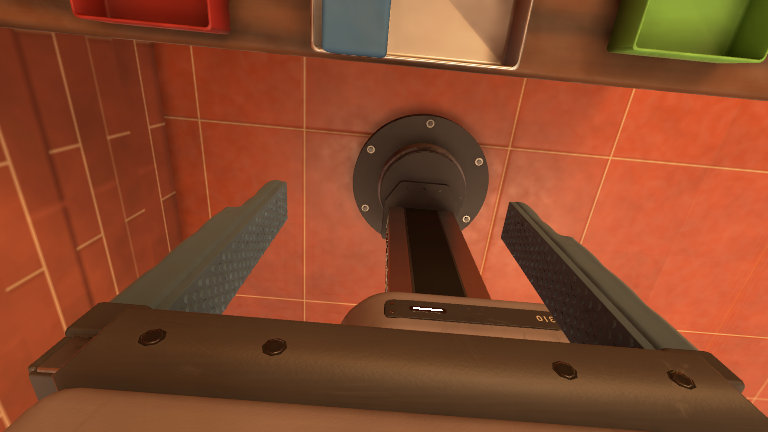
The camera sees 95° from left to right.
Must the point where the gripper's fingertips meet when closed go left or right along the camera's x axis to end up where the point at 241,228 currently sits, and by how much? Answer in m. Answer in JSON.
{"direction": "left", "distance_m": 0.065}

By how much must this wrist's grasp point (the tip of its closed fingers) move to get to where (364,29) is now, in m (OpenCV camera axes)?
(-0.025, -0.162, 0.104)

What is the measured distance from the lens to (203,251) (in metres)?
0.121

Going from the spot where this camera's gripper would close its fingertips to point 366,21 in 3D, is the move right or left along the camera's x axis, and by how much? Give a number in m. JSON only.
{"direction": "left", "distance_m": 0.023}

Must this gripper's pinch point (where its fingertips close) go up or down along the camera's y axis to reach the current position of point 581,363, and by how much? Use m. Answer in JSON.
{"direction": "down", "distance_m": 0.034}

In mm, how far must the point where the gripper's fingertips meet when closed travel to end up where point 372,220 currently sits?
1088

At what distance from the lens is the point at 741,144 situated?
47.85 inches

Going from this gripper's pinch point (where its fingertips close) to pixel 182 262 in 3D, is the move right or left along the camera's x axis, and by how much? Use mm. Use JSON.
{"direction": "left", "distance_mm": 73}

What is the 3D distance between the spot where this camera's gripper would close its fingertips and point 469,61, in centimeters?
28.1

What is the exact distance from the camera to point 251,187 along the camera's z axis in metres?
1.300

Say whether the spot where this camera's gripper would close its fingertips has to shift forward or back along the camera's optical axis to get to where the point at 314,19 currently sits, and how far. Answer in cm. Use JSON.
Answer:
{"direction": "forward", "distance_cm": 14.7}

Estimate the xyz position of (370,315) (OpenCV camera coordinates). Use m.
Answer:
(-0.013, 0.097, 0.342)

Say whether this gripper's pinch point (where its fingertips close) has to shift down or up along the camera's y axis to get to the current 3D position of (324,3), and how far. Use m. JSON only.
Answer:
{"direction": "up", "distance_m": 0.181}

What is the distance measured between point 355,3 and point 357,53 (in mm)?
39

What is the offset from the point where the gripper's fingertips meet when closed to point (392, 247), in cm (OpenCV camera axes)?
(1.4, 8.3, 68.4)

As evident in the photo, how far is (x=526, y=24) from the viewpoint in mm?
353

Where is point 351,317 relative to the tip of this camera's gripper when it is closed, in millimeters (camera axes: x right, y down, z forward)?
(-41, 108, 153)

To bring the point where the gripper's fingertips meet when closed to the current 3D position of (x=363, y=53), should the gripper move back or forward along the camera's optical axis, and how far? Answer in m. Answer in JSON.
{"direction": "forward", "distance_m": 0.113}

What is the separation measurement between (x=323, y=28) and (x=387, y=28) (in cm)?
5.7

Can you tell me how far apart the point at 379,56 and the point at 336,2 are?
5.7 cm
